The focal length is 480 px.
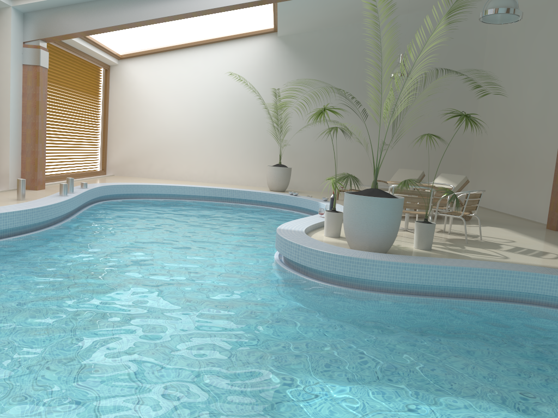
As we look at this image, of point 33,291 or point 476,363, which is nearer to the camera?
point 476,363

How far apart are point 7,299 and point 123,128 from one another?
10.4 metres

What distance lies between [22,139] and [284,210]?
209 inches

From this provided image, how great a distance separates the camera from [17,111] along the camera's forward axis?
839 cm

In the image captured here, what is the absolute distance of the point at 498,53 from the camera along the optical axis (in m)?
12.4

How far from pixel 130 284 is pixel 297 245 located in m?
1.76

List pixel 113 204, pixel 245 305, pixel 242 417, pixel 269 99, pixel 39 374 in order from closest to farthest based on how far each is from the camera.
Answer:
pixel 242 417
pixel 39 374
pixel 245 305
pixel 113 204
pixel 269 99

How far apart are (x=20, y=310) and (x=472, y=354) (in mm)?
3249

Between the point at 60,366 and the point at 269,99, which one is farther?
the point at 269,99

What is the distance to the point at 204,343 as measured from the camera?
3194 mm

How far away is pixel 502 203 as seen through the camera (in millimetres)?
11534

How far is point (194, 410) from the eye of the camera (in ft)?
7.80

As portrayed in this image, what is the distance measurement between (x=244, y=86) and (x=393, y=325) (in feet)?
34.8

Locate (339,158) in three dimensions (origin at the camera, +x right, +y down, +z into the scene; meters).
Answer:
(1.71, -1.42, 13.58)

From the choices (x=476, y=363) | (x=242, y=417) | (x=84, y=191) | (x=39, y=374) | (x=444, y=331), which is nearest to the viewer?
(x=242, y=417)

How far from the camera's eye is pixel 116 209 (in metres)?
8.88

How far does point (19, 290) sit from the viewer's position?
397 cm

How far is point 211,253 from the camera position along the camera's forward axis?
590 cm

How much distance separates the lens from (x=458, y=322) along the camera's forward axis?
4037 mm

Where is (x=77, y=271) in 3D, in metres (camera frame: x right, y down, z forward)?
(-1.95, 0.60, 4.66)

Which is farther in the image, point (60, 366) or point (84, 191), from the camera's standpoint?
point (84, 191)

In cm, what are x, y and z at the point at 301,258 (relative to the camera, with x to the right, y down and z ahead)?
(24, 52, 511)

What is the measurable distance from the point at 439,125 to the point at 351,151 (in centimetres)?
254
